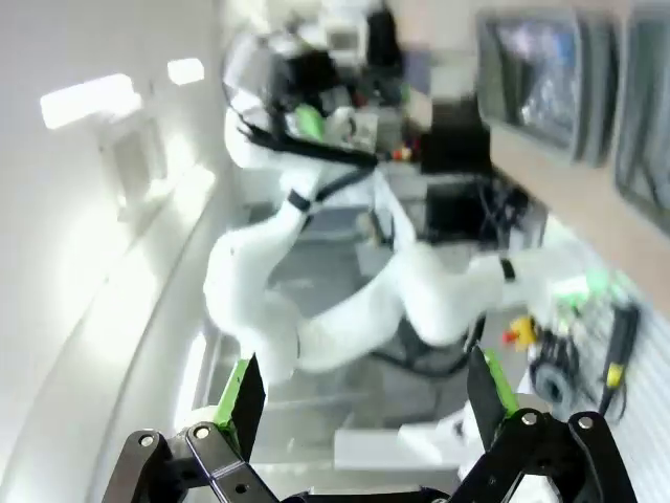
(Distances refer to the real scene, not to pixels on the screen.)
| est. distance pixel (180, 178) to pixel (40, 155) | 1.9 m |
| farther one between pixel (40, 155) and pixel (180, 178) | pixel (180, 178) |
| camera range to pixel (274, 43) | 0.4 m |
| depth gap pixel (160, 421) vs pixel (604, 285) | 1.8 m |
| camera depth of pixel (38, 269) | 1.4 m |
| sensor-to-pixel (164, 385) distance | 2.6 m |
